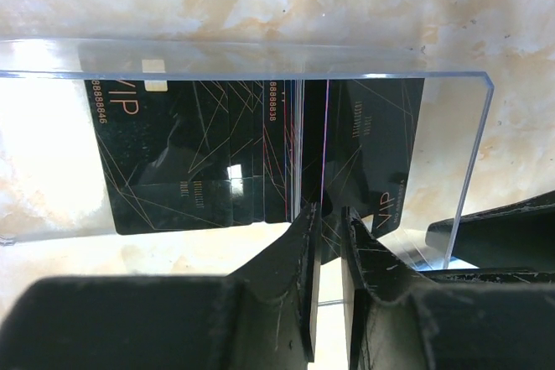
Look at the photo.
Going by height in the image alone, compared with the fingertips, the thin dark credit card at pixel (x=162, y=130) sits higher.
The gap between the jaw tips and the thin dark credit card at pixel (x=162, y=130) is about 7.9 centimetres.
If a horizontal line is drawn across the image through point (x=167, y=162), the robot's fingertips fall below it.
